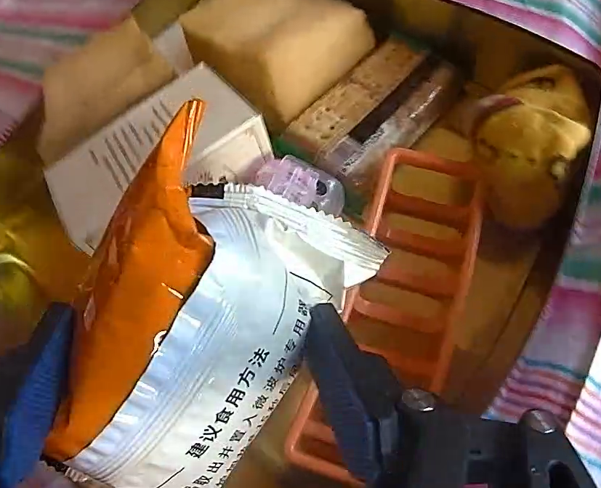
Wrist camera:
Depth ordering question: the white carton @ (x=134, y=147) in front of the orange-and-white snack packet @ (x=192, y=336) relative to the camera? No
From where this photo was taken, how far away is the yellow soft toy @ (x=533, y=140)? Use m. Roughly is fine. Just the number. 0.17
Roughly how far is the white carton @ (x=134, y=147) from the wrapped cracker pack @ (x=381, y=96) in the actual scene? Use m. Roughly is fine. Just the number. 0.13
Please estimate how far the surface at (x=213, y=258) lies from the orange-and-white snack packet @ (x=192, y=336). Use m. Roughly is fine. Just the number. 0.02
Range to the wrapped cracker pack @ (x=381, y=96)? Use m. Roughly is fine. Just the number. 0.22
Is the gap between the camera and the surface at (x=213, y=258) smaller than 0.16 m? Yes
